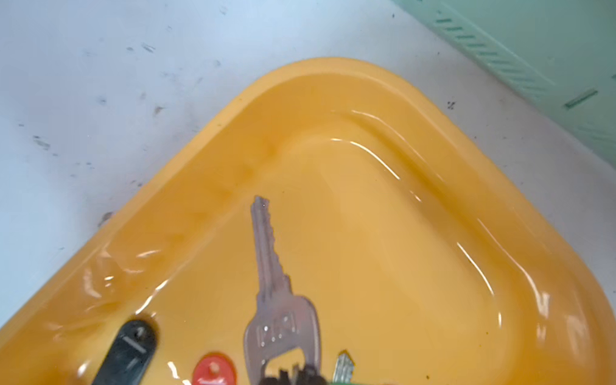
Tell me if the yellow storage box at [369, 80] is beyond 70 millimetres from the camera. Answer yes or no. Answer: yes
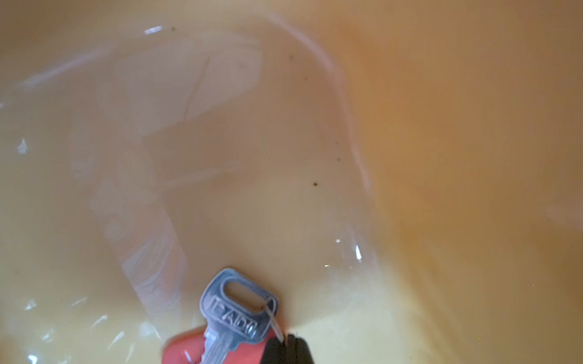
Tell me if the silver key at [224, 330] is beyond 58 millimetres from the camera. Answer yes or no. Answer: yes
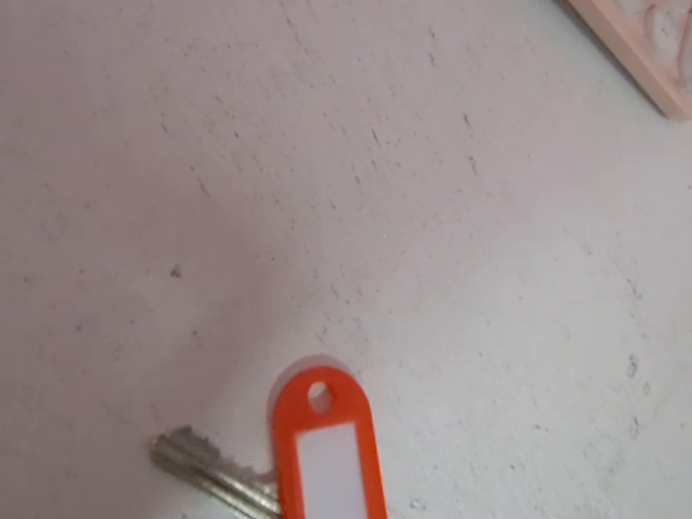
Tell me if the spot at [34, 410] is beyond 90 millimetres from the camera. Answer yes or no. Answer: yes
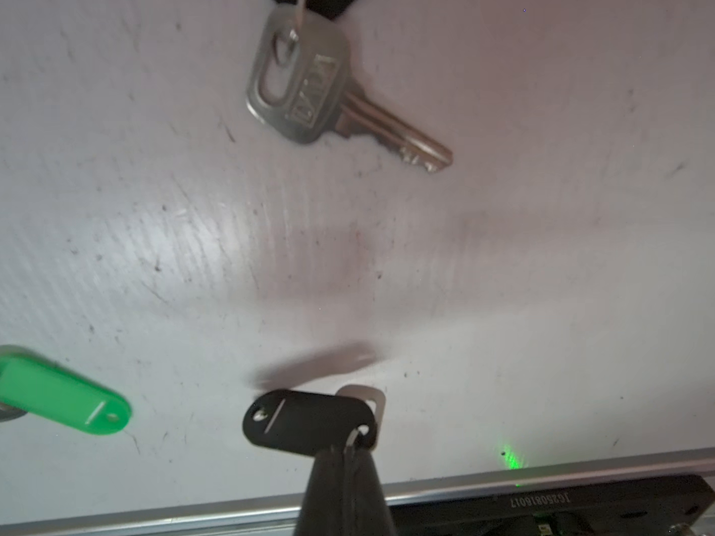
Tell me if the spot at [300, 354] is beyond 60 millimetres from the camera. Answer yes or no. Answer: yes
